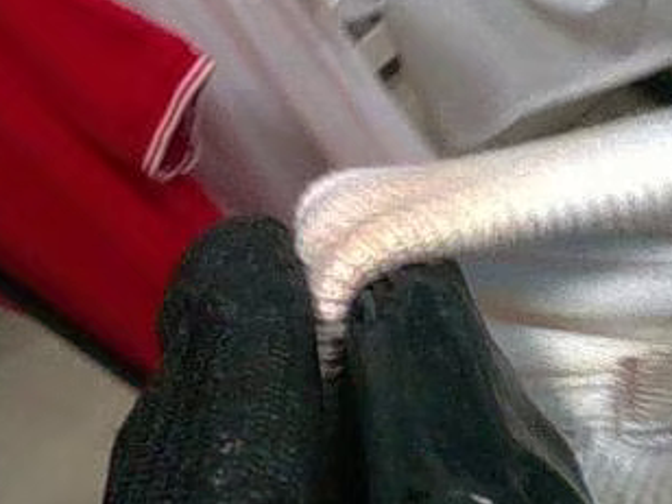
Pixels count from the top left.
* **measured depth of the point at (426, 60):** 85.8 centimeters
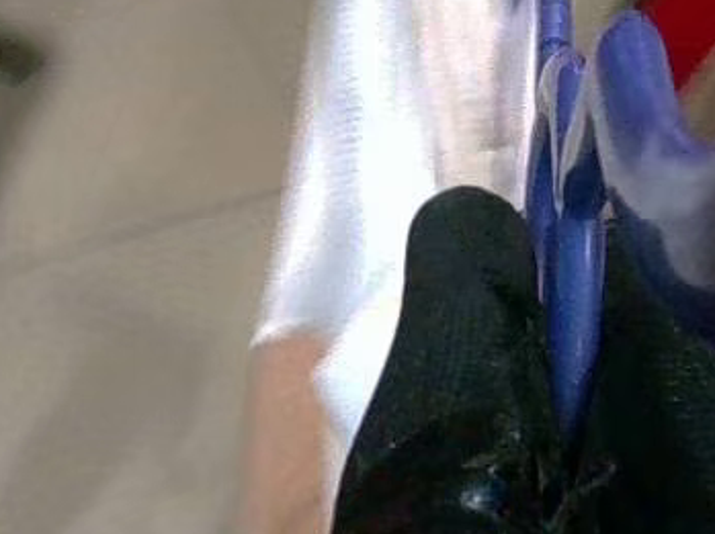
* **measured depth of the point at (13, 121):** 105.1 centimeters
